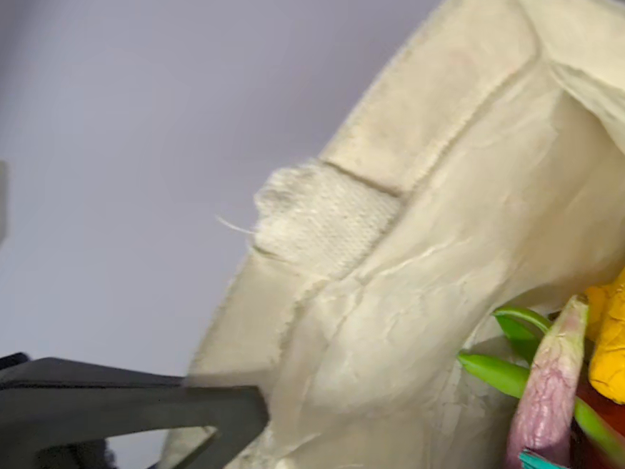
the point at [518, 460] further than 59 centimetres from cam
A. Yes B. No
B
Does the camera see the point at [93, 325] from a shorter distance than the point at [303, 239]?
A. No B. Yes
A
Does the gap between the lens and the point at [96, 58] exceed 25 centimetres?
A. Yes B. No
A
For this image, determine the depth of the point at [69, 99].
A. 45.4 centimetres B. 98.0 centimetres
A
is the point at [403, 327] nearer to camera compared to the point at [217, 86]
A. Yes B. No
A
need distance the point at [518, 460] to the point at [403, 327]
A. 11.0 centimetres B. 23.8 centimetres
A
